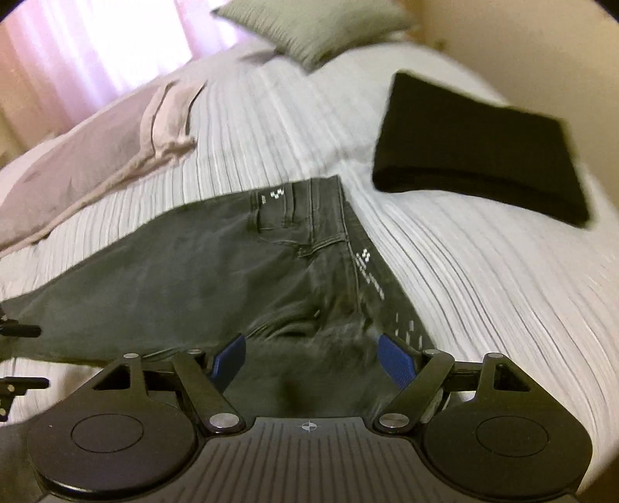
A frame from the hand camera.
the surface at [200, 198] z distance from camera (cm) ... 42.1
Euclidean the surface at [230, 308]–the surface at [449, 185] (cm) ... 30.0
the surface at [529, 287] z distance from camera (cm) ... 24.0
